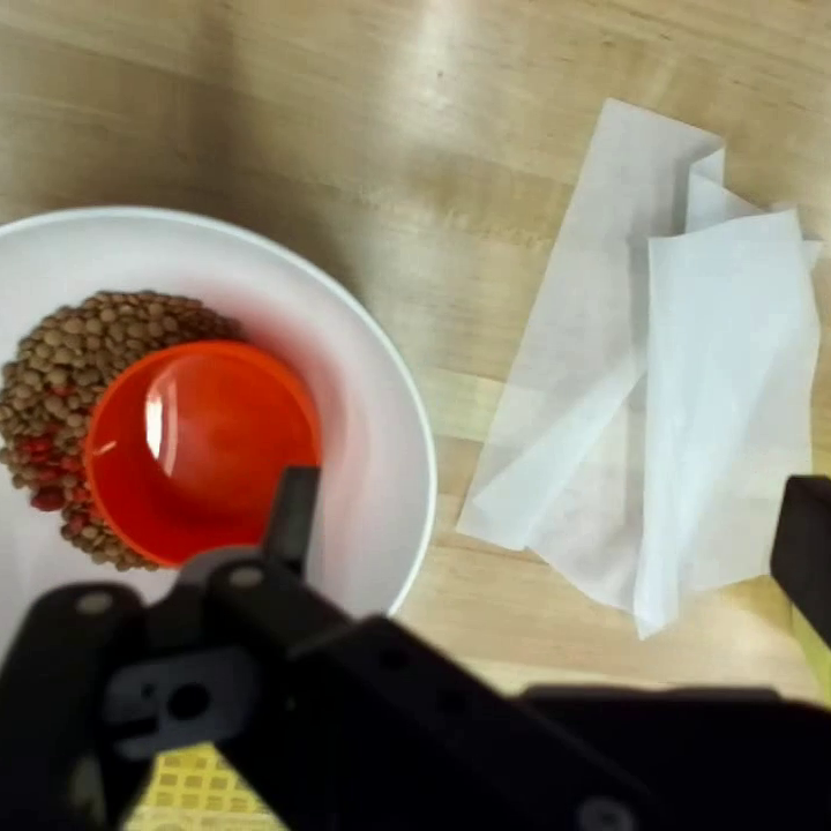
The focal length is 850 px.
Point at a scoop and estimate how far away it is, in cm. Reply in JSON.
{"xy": [203, 444], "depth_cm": 30.7}
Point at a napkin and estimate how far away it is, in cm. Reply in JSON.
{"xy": [728, 404], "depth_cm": 33.9}
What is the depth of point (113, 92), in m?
0.271
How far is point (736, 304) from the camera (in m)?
0.318
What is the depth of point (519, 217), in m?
0.308
